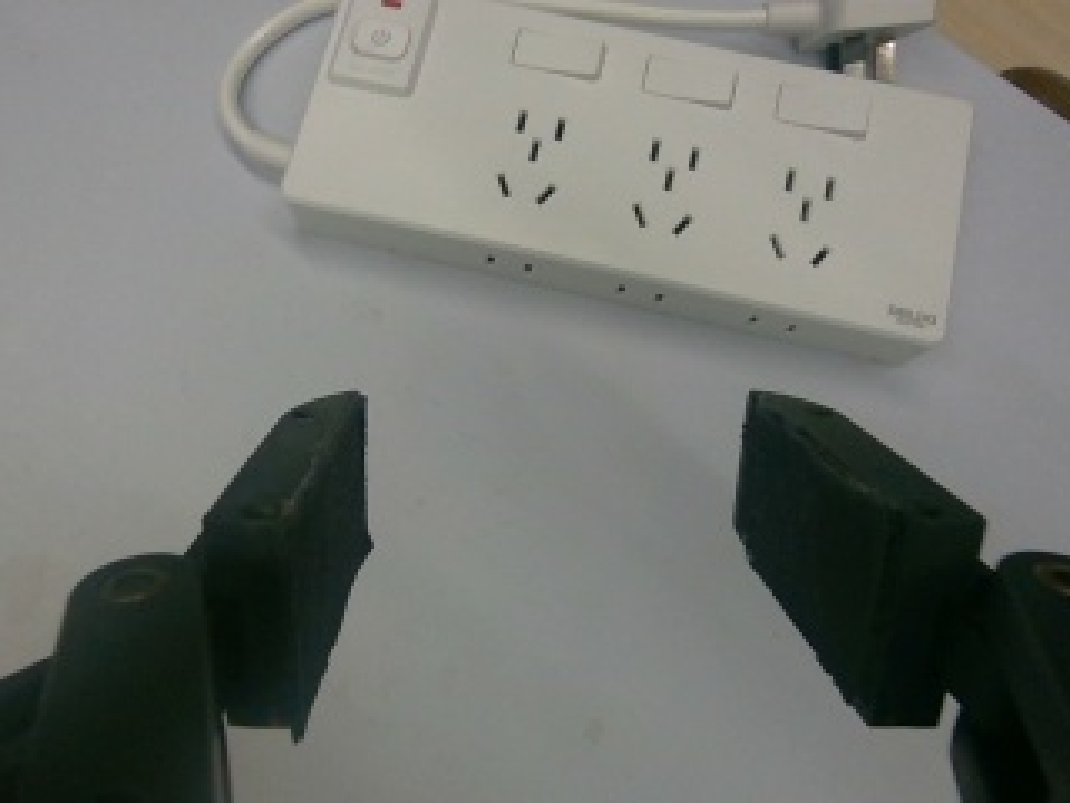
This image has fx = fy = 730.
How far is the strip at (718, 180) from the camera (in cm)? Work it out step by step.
Real size ≈ 21.7 cm
Edges: (282, 180), (964, 180)
Size in pixels = 964 - 282 = 682 px
Distance from the camera = focal length · real size / size in pixels = 730 · 21.7 / 682 = 23.2 cm
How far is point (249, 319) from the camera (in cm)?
24.8
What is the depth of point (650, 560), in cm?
23.0
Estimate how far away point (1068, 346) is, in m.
0.241
